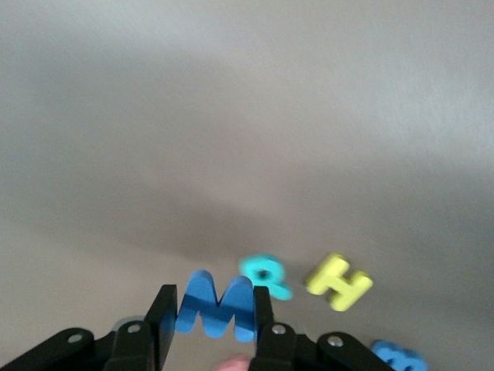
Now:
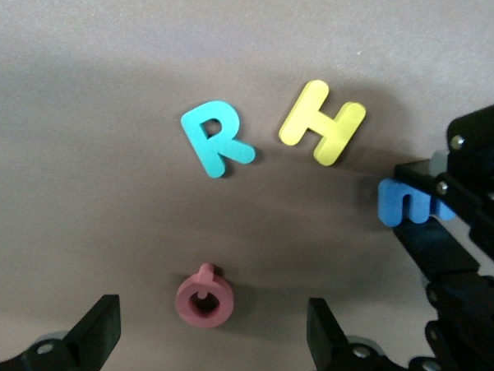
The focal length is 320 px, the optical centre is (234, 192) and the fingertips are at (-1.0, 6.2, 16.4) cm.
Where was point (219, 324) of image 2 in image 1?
out of view
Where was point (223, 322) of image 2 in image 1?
out of view
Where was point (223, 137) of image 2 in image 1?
[270, 283]
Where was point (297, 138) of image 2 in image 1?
[321, 291]
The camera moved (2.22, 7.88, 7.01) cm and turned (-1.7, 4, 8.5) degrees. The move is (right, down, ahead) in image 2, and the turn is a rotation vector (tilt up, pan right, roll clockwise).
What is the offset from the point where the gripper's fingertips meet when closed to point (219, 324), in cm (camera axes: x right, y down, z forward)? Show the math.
In image 1: out of view, so can't triangulate
Depth ≈ 18.0 cm
Right of the camera = (x - centre x) * depth / focal length = (219 - 234) * 18.0 / 320 = -0.8 cm
Down from the camera = (y - centre y) * depth / focal length = (324 - 192) * 18.0 / 320 = 7.4 cm
From the fingertips = (right, down, depth) - fingertips = (-0.8, 7.4, 18.0) - (-1.0, 6.2, 16.4) = (0.2, 1.2, 1.6) cm
Between the fingers? maybe
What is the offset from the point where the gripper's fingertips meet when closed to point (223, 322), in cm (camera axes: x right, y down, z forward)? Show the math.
In image 1: out of view, so can't triangulate
Depth ≈ 19.0 cm
Right of the camera = (x - centre x) * depth / focal length = (223 - 234) * 19.0 / 320 = -0.7 cm
Down from the camera = (y - centre y) * depth / focal length = (322 - 192) * 19.0 / 320 = 7.7 cm
From the fingertips = (right, down, depth) - fingertips = (-0.7, 7.7, 19.0) - (-1.0, 6.2, 16.4) = (0.3, 1.5, 2.6) cm
Between the fingers? no
